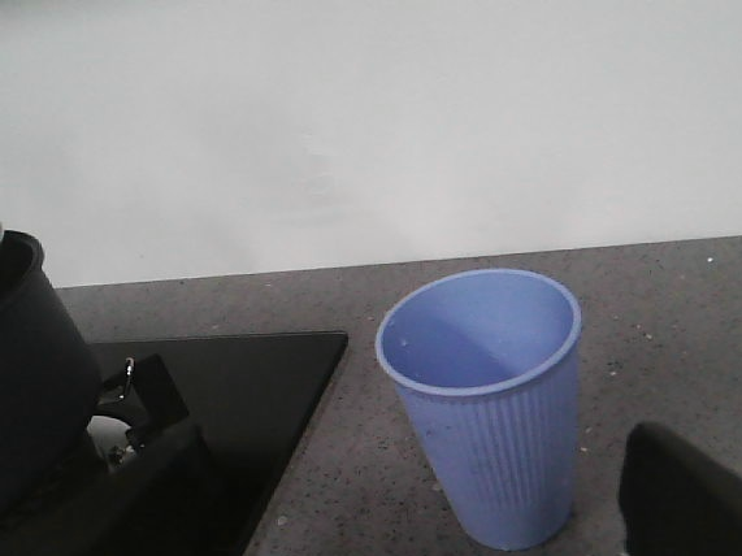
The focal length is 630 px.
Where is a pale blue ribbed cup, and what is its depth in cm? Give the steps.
Position in the image: (477, 350)
Opposite edges: (471, 536), (480, 271)
Size in pixels = sqrt((480 - 471)^2 + (536 - 271)^2) = 265 px
Physical size: about 12.0 cm
Depth = focal length * physical size / size in pixels = 630 * 12.0 / 265 = 28.5 cm
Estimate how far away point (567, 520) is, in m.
0.29
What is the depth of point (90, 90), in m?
0.51
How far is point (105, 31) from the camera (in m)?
0.47
